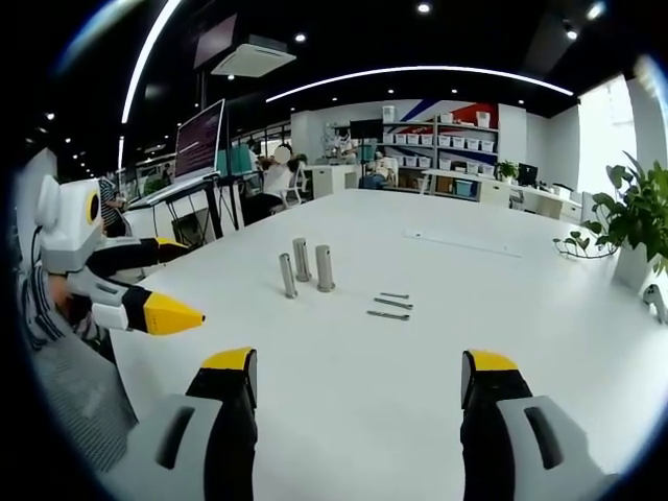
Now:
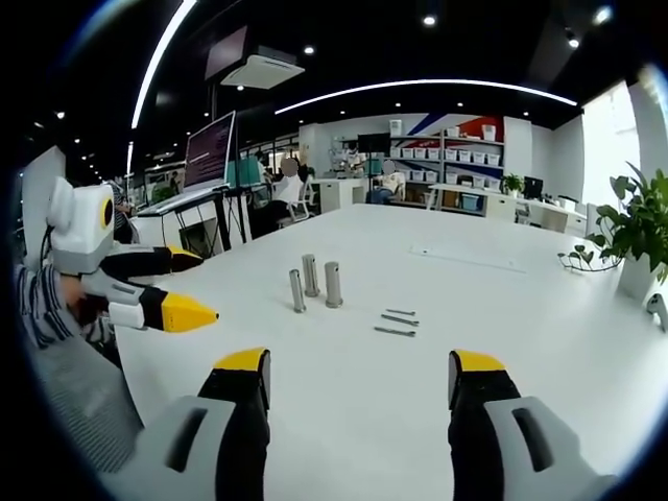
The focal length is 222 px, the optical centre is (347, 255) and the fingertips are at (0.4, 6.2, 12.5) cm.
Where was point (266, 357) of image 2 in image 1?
[252, 356]
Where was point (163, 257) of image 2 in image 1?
[150, 248]
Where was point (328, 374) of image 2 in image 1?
[320, 361]
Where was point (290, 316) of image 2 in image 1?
[282, 302]
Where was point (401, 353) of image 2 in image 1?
[396, 338]
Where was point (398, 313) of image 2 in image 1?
[391, 296]
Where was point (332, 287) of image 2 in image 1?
[323, 271]
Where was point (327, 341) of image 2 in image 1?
[319, 327]
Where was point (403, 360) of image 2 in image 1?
[398, 345]
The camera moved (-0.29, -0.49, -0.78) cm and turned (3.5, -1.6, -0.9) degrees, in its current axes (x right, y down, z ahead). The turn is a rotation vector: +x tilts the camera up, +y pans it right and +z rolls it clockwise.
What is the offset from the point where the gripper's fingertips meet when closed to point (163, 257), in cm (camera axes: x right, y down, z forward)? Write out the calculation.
Same point in image 1: (150, 248)
Lens distortion: too large to triangulate
Depth ≈ 18.3 cm
Right of the camera ≈ -20.5 cm
Down from the camera ≈ 0.2 cm
Offset = (right, down, depth) - fingertips = (-20.5, 0.2, 18.3) - (0.4, 6.2, 12.5) = (-20.9, -6.0, 5.8) cm
Between the fingers? no
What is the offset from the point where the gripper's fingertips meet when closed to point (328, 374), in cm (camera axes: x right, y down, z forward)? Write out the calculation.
Same point in image 1: (320, 361)
Lens distortion: too large to triangulate
Depth ≈ 20.1 cm
Right of the camera ≈ -2.0 cm
Down from the camera ≈ 12.1 cm
Offset = (right, down, depth) - fingertips = (-2.0, 12.1, 20.1) - (0.4, 6.2, 12.5) = (-2.4, 5.9, 7.6) cm
Between the fingers? no
